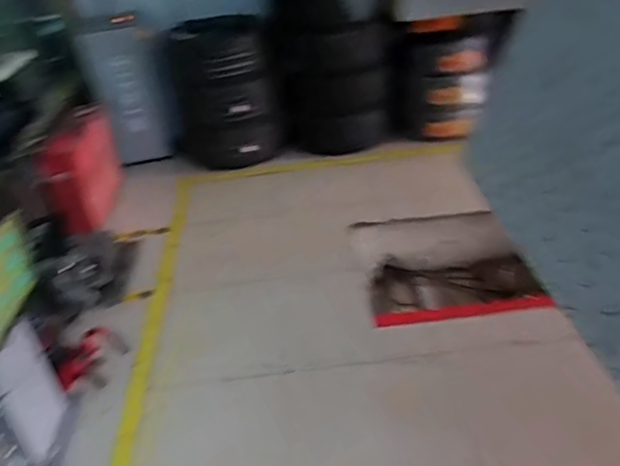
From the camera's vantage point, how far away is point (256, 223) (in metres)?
2.496

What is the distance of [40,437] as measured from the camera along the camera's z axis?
68.47 inches

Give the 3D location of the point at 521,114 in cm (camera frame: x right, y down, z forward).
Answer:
(27.2, -15.2, 73.0)

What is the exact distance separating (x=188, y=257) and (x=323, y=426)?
3.076 feet

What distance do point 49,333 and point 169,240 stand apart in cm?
75.6

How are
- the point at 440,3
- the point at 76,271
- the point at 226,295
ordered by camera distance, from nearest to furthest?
1. the point at 440,3
2. the point at 76,271
3. the point at 226,295

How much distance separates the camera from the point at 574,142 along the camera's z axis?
659mm

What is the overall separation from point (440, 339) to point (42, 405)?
1.391m

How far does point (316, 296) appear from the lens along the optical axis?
229.6 cm

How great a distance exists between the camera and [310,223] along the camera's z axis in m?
2.473

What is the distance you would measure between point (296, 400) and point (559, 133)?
1.778 metres

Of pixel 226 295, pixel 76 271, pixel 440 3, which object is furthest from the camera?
pixel 226 295

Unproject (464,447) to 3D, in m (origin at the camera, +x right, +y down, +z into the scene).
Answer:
(0.561, 0.782, 2.051)

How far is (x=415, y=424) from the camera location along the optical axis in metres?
2.130

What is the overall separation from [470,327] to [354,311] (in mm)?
459

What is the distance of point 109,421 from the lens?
1896 mm

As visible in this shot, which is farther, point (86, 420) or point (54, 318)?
point (54, 318)

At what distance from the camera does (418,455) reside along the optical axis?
211.2 cm

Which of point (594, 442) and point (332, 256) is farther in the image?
point (332, 256)

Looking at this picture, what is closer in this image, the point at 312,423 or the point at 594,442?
the point at 594,442

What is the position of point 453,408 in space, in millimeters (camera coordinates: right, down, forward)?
(530, 649, 2083)

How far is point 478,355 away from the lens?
202.7 centimetres

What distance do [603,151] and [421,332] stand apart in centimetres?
156.0
